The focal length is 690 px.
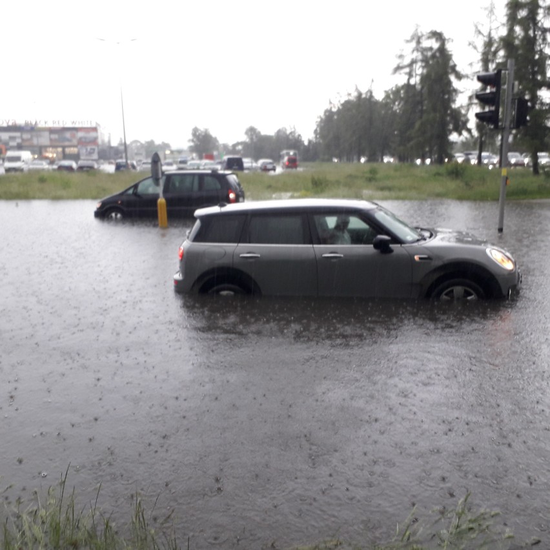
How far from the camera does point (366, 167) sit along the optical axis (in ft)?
202

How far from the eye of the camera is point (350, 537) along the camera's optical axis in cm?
379

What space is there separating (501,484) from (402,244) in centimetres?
503

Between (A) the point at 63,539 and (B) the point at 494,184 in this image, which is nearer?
(A) the point at 63,539

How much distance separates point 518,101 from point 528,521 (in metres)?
13.4

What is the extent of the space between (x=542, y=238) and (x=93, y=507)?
14.6 metres

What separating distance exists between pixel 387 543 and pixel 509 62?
45.4 ft

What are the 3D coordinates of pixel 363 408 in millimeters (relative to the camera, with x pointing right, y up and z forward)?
(730, -1096, 5668)

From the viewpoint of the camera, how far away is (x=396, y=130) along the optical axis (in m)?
77.2

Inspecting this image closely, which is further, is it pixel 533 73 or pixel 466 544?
pixel 533 73

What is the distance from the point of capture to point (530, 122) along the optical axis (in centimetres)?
3478

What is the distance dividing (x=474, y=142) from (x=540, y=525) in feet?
184

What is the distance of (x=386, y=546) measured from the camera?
366 centimetres

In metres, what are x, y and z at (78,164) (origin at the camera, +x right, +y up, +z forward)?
(-21.11, 11.82, 74.06)

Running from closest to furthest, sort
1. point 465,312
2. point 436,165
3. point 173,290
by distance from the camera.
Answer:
point 465,312, point 173,290, point 436,165

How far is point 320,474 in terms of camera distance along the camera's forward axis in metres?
4.54

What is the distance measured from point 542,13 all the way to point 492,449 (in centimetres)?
3743

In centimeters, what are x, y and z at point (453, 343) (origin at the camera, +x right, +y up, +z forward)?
(196, -75, 758)

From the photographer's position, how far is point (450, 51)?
62250 mm

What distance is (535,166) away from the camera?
37281 millimetres

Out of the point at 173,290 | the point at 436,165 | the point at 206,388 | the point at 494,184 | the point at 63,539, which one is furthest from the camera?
the point at 436,165

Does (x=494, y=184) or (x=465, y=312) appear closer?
(x=465, y=312)

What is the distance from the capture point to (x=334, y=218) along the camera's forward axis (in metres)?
9.27
